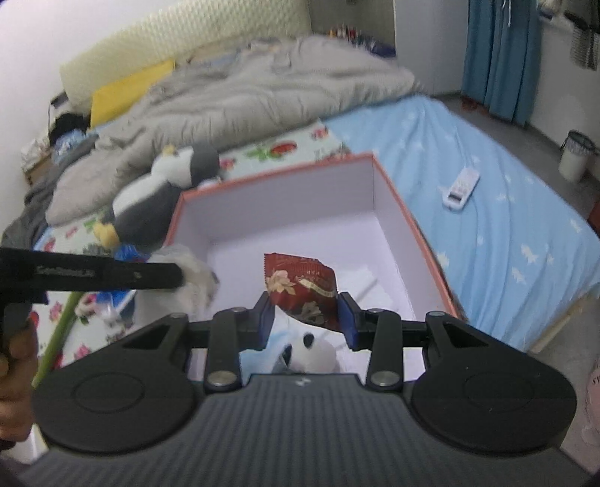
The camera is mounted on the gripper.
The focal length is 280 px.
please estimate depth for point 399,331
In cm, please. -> about 7.9cm
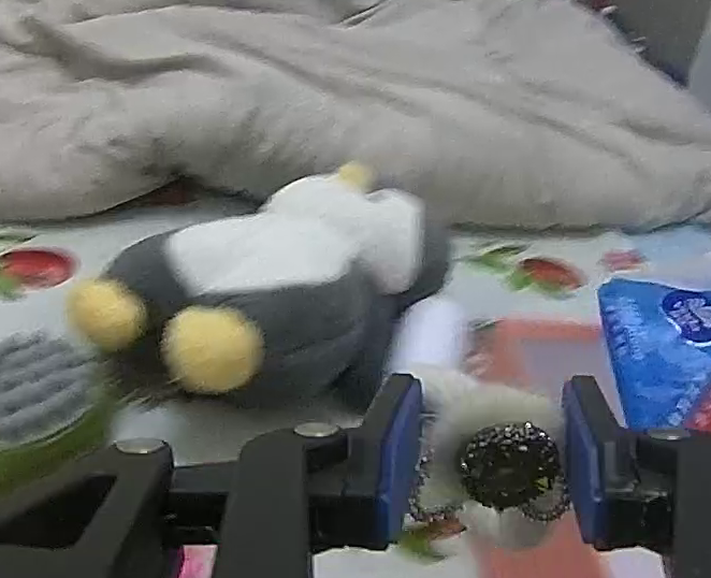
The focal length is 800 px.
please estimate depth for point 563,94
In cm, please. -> about 108.3cm
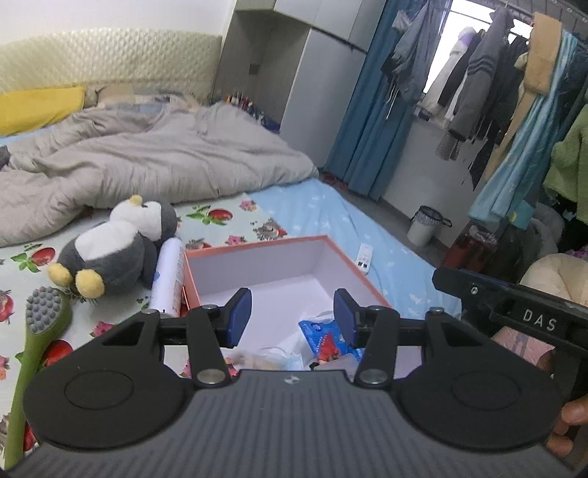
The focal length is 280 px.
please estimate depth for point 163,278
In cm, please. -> about 45.8cm
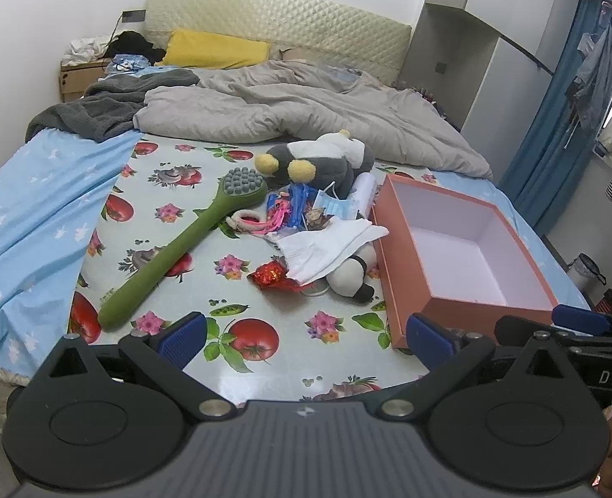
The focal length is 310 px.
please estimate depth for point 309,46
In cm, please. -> about 174.3cm
